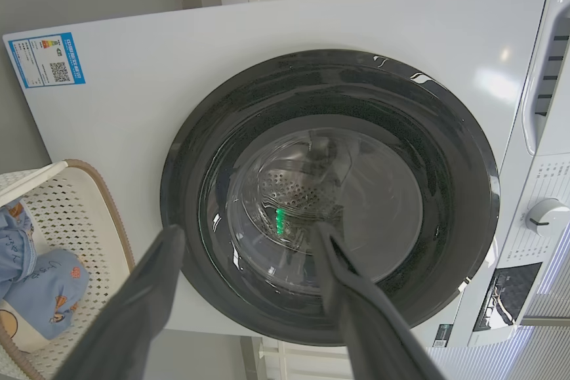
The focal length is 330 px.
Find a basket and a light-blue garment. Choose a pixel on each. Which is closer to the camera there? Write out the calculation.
Basket: pixel (63, 191), depth ~ 49.0 cm
Light-blue garment: pixel (42, 296), depth ~ 44.2 cm
Compare the depths: 44.2 < 49.0
Closer: light-blue garment
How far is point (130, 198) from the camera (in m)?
0.53
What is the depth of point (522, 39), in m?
0.33
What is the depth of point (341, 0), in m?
0.35
